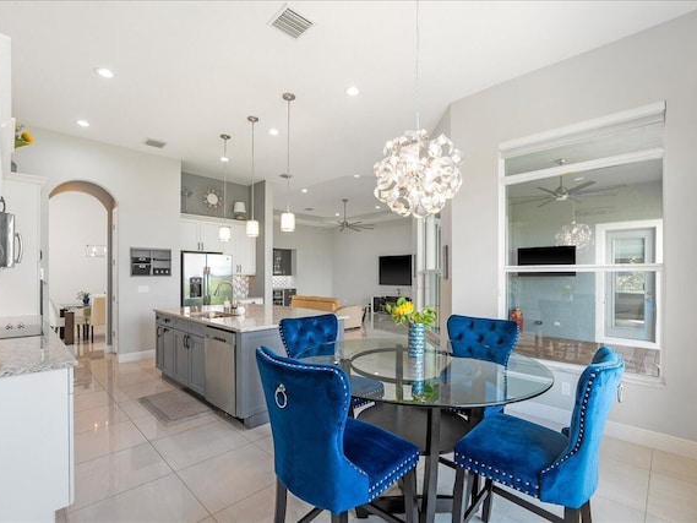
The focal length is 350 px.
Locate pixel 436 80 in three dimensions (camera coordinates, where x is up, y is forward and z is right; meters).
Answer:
(1.76, 3.37, 0.86)

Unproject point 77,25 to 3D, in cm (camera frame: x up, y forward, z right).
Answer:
(179, 267, -205)

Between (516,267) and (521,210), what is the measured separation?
1.97 feet

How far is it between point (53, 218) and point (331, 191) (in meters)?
6.14

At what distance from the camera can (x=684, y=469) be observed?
2.35 meters

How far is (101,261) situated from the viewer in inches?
326

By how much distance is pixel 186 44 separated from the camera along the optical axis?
2.88 meters

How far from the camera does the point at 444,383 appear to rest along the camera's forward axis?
5.94 ft

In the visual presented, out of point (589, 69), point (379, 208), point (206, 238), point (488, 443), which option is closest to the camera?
point (488, 443)

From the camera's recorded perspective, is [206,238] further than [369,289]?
No

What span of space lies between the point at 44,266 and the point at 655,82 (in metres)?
6.66

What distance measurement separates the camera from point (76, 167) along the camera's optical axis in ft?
15.9

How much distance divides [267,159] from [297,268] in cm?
607

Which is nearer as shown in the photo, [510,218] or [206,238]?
[510,218]

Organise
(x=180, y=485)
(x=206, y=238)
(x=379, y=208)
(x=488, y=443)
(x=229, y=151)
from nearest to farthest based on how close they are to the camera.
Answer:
(x=488, y=443), (x=180, y=485), (x=229, y=151), (x=206, y=238), (x=379, y=208)

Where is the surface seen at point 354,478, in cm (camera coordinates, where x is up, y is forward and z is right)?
(-85, 136, 2)

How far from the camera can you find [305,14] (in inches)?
99.0

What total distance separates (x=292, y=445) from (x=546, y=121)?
3.40m

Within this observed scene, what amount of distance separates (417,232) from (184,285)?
394cm

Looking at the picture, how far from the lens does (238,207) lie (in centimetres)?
673

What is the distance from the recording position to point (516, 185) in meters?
3.53

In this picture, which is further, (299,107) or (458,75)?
(299,107)

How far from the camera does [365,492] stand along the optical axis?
139 centimetres
